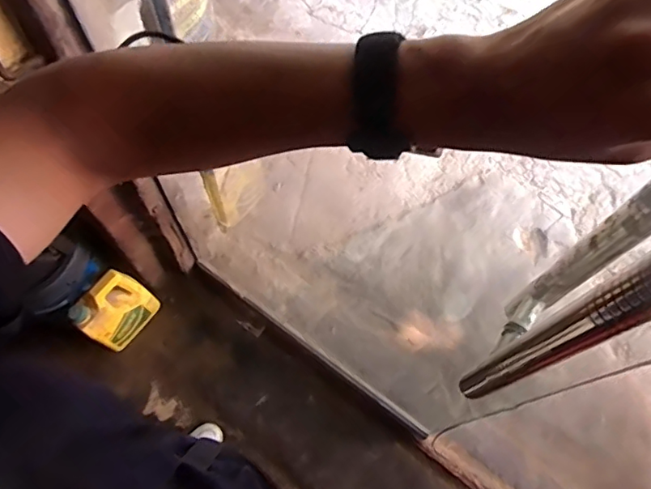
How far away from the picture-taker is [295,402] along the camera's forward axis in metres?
1.469

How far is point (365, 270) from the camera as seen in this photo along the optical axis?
1.635m

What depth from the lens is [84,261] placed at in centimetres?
132.1

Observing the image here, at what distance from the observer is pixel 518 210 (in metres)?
1.740

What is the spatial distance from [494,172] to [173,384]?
1.197m

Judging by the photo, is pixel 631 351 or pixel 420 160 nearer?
pixel 631 351

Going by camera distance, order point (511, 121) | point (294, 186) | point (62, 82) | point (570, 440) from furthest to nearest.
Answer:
point (294, 186)
point (570, 440)
point (62, 82)
point (511, 121)

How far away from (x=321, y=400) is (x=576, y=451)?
27.21 inches

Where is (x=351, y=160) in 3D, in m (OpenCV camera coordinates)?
(0.086, -0.275, 1.771)

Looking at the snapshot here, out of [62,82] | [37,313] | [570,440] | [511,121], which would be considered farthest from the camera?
[570,440]

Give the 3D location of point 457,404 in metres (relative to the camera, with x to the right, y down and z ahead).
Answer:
(0.367, 0.446, 1.504)

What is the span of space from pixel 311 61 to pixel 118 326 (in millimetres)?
1287

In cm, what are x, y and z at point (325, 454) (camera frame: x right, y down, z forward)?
(-0.1, 55.5, 142.5)

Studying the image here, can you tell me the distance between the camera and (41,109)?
0.973 feet

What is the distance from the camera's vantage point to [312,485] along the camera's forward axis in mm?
1405

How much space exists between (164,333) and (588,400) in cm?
117.2

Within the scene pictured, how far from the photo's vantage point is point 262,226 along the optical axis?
1.708 meters

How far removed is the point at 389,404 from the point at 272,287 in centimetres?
46.5

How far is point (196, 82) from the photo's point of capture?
0.975ft

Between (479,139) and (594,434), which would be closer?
(479,139)

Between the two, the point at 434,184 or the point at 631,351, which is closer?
the point at 631,351

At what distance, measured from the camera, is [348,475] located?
4.580ft

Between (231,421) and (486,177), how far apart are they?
1.097 metres
